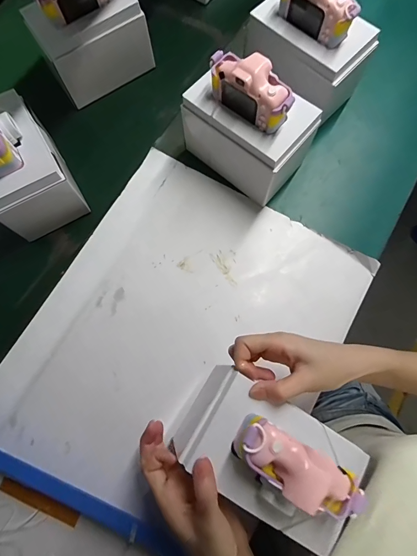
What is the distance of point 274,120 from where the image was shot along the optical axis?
336 millimetres

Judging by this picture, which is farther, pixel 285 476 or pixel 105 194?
pixel 105 194

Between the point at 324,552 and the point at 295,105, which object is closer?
the point at 324,552

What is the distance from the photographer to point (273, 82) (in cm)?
33.3

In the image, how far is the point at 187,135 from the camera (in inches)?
17.53

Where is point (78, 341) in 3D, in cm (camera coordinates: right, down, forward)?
(-15.9, 7.7, 39.1)

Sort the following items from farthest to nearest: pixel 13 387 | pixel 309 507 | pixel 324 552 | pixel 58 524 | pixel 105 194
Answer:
pixel 105 194
pixel 13 387
pixel 58 524
pixel 324 552
pixel 309 507

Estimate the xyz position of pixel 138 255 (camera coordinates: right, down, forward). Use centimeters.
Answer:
(-9.2, -2.9, 42.2)

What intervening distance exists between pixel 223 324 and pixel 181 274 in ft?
0.275

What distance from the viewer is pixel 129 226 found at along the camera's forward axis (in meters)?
0.428

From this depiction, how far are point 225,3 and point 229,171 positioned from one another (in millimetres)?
323

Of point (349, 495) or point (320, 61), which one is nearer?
point (349, 495)

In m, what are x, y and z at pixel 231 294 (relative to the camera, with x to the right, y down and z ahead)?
(0.030, 0.021, 0.407)

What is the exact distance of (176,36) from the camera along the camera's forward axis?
0.531m

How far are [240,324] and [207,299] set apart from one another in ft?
0.172

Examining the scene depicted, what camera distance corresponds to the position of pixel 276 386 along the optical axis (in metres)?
0.267

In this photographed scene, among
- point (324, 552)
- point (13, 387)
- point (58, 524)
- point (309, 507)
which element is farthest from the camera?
point (13, 387)

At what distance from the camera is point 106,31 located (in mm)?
433

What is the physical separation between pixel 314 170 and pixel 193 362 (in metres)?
0.313

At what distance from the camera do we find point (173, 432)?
347 mm

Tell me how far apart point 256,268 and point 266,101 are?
0.627 ft

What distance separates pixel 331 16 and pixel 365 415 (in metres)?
0.512

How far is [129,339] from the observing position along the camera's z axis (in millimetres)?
395
